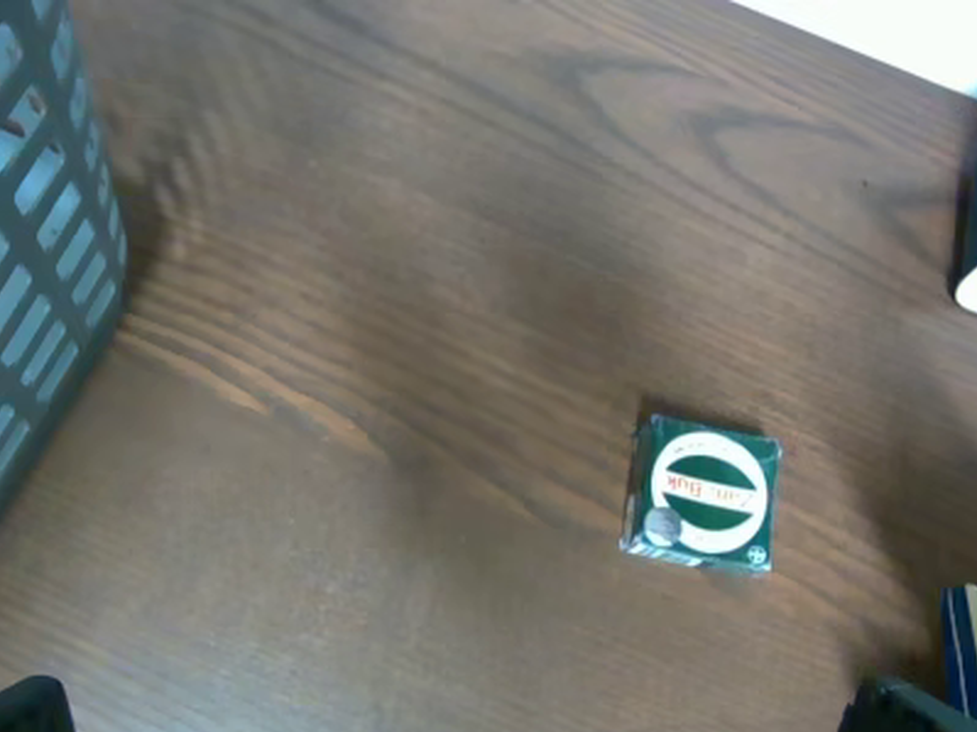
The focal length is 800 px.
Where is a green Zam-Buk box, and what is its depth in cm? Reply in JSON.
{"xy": [703, 468], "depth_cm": 36.7}
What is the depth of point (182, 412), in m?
0.374
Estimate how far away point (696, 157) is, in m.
0.449
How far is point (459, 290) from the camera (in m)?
0.409
